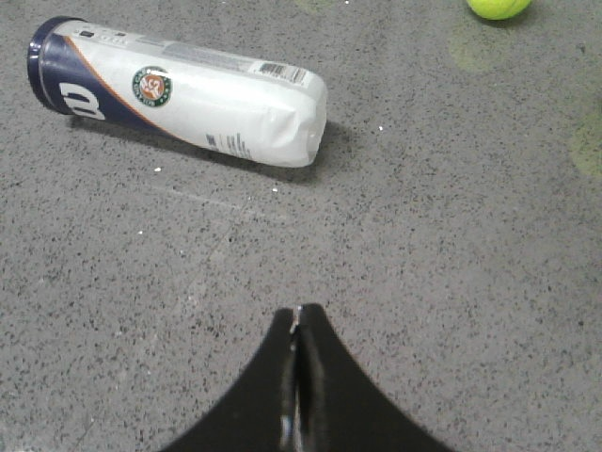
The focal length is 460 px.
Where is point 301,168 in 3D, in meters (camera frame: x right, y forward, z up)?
(0.003, 0.364, 0.037)

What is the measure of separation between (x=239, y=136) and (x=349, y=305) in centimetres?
13.6

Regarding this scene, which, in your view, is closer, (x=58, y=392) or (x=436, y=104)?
(x=58, y=392)

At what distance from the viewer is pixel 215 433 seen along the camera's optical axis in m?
0.064

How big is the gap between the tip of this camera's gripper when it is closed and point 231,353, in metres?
0.175

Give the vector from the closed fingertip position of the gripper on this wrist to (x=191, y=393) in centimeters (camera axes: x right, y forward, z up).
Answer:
(-6.4, 14.8, -6.9)

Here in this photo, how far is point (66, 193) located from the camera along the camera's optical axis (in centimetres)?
34.5

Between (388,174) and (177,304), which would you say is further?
(388,174)

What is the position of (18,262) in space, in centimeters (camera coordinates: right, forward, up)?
(-18.6, 31.2, -3.1)

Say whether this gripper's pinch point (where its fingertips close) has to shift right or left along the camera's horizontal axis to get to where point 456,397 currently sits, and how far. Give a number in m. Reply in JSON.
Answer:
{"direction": "right", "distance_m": 0.087}

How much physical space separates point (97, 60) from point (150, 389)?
0.734 ft

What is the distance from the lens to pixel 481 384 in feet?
0.887

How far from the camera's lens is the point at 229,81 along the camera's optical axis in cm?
31.4

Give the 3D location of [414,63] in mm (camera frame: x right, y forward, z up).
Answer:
(110, 442, 144)

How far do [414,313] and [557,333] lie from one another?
87 millimetres

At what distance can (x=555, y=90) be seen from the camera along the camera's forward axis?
42.2 centimetres

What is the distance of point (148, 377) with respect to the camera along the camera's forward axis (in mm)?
270

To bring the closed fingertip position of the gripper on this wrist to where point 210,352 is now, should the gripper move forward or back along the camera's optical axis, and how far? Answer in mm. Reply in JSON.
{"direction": "forward", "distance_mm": 162}

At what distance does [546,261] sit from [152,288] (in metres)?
0.265

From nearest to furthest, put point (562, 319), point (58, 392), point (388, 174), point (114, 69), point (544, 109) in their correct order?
point (58, 392), point (562, 319), point (114, 69), point (388, 174), point (544, 109)

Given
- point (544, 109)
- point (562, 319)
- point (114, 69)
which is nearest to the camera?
point (562, 319)

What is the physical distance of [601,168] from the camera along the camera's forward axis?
1.210 ft

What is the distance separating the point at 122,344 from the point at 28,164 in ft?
0.575

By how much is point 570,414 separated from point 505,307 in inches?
2.66

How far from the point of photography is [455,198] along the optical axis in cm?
34.9

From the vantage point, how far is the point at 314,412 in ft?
0.245

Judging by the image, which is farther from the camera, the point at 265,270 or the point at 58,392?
the point at 265,270
